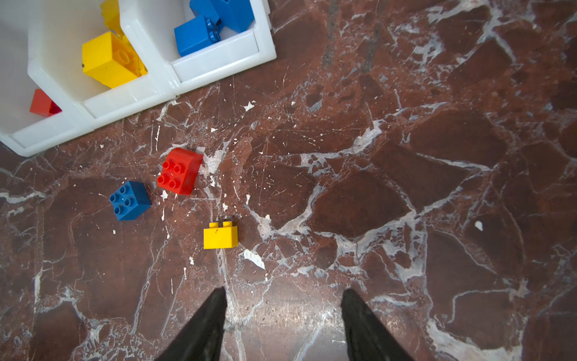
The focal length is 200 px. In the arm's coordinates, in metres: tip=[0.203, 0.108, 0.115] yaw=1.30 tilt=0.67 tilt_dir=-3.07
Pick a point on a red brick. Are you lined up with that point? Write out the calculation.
Red brick: pixel (180, 171)
Going straight down, the gripper lands at: (308, 254)
Error right in the image ≈ -0.132 m
Error up in the image ≈ 0.080 m
Image right, in the arm's axes = (cos(yaw), sin(yaw)) = (cos(1.30), sin(1.30)) = (0.267, 0.964)
Image up, in the arm's axes = (-sin(yaw), cos(yaw)) = (-0.964, 0.267)
Move = error right × image right + error up × image up = -0.132 × (0.267, 0.964) + 0.080 × (-0.964, 0.267) = (-0.112, -0.106) m
Goal = tip + move = (0.203, 0.108) + (-0.112, -0.106) = (0.091, 0.002) m
Length of the move = √((-0.112)² + (-0.106)²) = 0.154 m
Lined up (within 0.02 m)? 0.154 ≥ 0.02, so no
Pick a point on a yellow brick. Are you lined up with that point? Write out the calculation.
Yellow brick: pixel (220, 235)
Going straight down, the gripper lands at: (308, 254)
Error right in the image ≈ -0.088 m
Error up in the image ≈ 0.016 m
Image right, in the arm's axes = (cos(yaw), sin(yaw)) = (cos(1.30), sin(1.30)) = (0.267, 0.964)
Image up, in the arm's axes = (-sin(yaw), cos(yaw)) = (-0.964, 0.267)
Move = error right × image right + error up × image up = -0.088 × (0.267, 0.964) + 0.016 × (-0.964, 0.267) = (-0.039, -0.081) m
Goal = tip + move = (0.203, 0.108) + (-0.039, -0.081) = (0.164, 0.027) m
Length of the move = √((-0.039)² + (-0.081)²) = 0.090 m
Lined up (within 0.02 m)? 0.090 ≥ 0.02, so no
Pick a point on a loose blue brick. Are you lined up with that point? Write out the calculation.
Loose blue brick: pixel (130, 200)
Going straight down, the gripper lands at: (308, 254)
Error right in the image ≈ -0.197 m
Error up in the image ≈ 0.052 m
Image right, in the arm's axes = (cos(yaw), sin(yaw)) = (cos(1.30), sin(1.30)) = (0.267, 0.964)
Image up, in the arm's axes = (-sin(yaw), cos(yaw)) = (-0.964, 0.267)
Move = error right × image right + error up × image up = -0.197 × (0.267, 0.964) + 0.052 × (-0.964, 0.267) = (-0.103, -0.176) m
Goal = tip + move = (0.203, 0.108) + (-0.103, -0.176) = (0.100, -0.068) m
Length of the move = √((-0.103)² + (-0.176)²) = 0.204 m
Lined up (within 0.02 m)? 0.204 ≥ 0.02, so no
